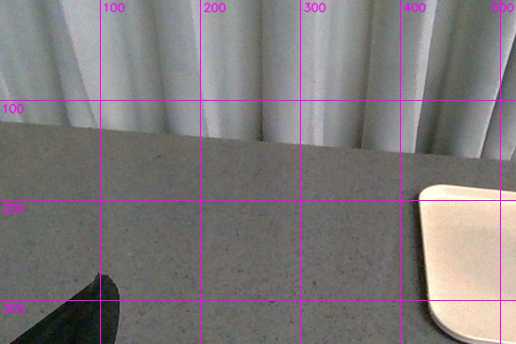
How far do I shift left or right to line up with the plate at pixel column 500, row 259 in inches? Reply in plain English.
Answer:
Maybe 7.8 inches right.
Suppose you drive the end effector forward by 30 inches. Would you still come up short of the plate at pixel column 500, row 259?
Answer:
No
